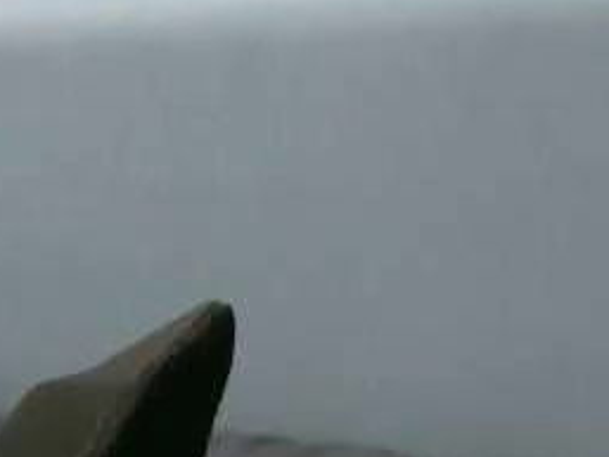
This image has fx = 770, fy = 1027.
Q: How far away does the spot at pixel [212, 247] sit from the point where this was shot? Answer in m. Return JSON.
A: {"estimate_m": 0.849}
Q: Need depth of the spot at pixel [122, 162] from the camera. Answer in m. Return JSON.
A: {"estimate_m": 0.874}
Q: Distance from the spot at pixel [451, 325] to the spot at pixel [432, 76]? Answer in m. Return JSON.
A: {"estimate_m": 0.184}
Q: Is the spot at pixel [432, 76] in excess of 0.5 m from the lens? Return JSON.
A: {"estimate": true}
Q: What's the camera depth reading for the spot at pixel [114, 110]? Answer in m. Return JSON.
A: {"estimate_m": 0.868}
